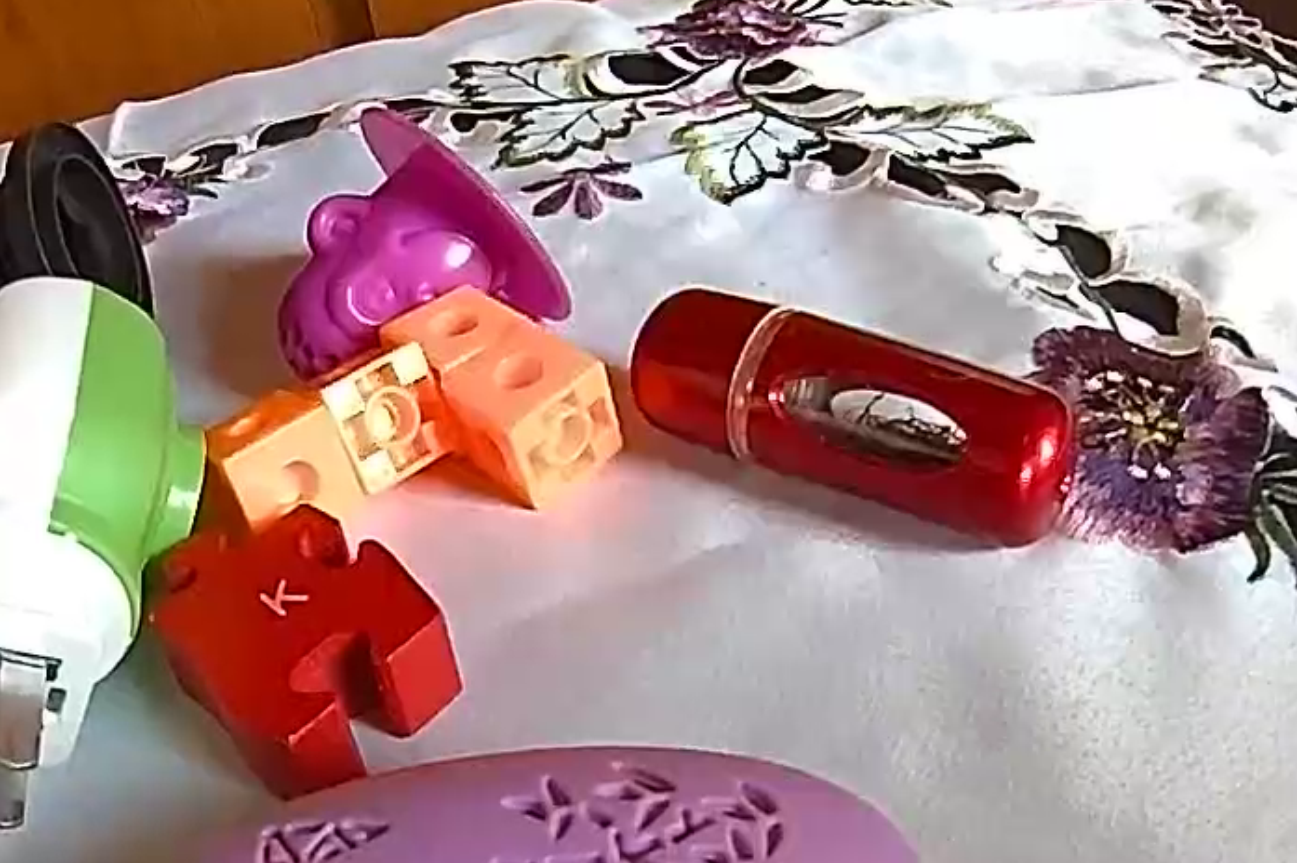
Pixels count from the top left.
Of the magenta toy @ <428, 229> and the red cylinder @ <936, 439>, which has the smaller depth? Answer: The red cylinder
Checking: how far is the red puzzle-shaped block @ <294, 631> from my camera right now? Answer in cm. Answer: About 14.9 cm
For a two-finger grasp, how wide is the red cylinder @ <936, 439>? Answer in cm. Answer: About 2.4 cm
